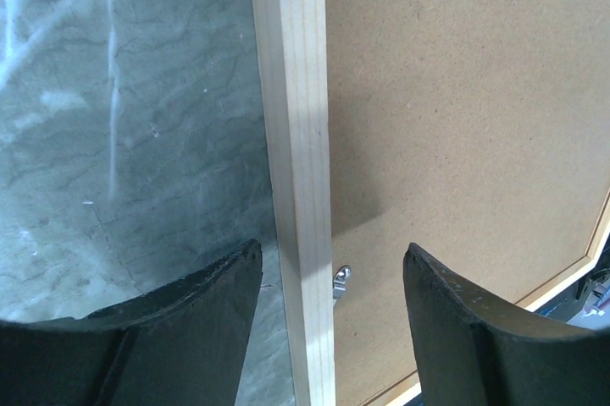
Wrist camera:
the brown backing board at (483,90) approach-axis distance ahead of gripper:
3.0 in
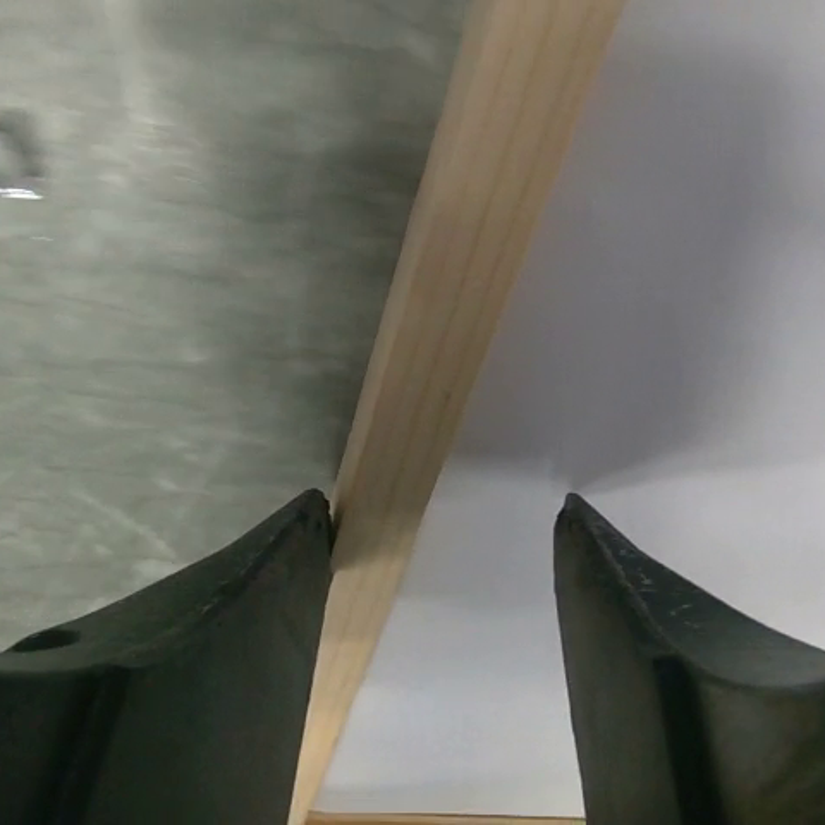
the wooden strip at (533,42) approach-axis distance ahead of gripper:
1.0 in
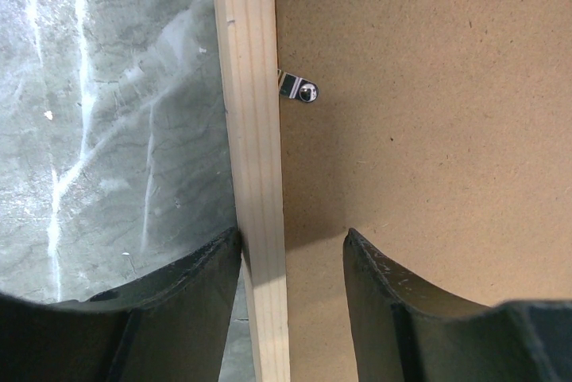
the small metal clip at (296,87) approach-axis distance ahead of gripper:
1.1 in
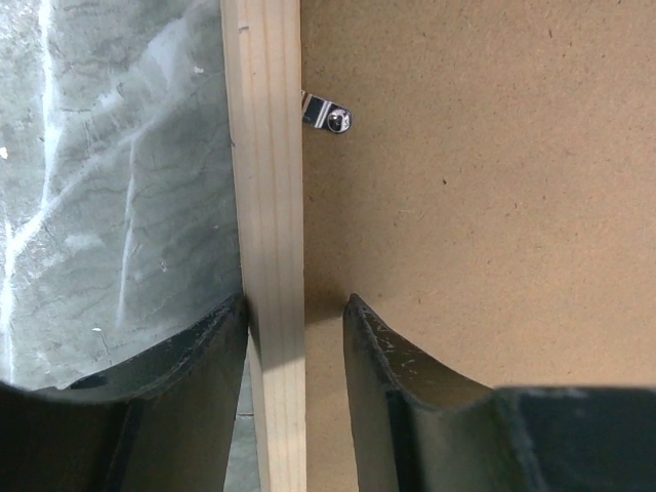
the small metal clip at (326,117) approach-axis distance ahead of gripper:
1.1 in
